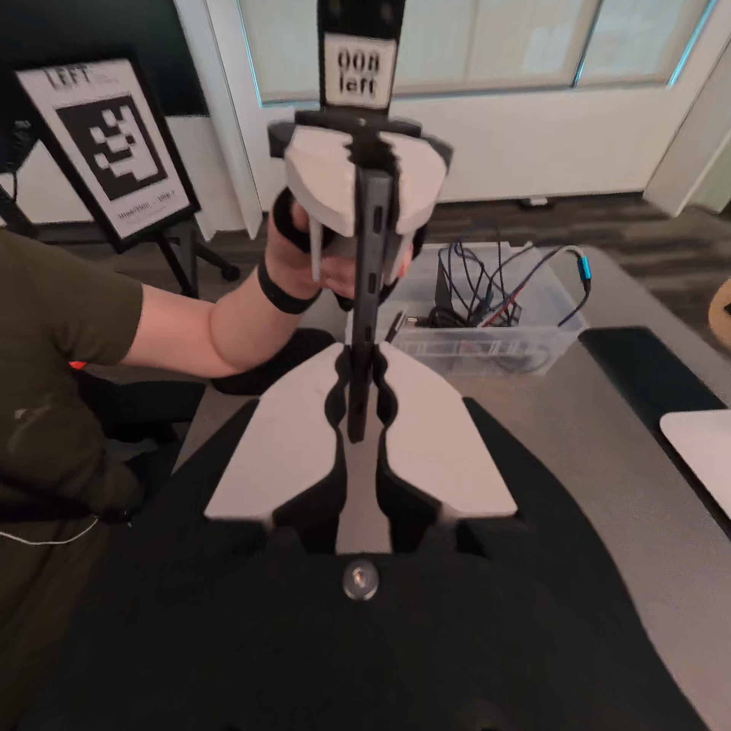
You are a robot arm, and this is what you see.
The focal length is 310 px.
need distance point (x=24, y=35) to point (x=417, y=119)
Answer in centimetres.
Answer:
213.6
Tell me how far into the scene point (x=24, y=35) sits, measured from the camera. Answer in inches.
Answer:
35.1
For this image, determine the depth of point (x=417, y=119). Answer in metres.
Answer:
2.276
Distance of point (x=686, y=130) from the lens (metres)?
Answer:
2.325
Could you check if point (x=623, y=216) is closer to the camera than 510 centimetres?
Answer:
yes
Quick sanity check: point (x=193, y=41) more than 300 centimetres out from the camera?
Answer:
no
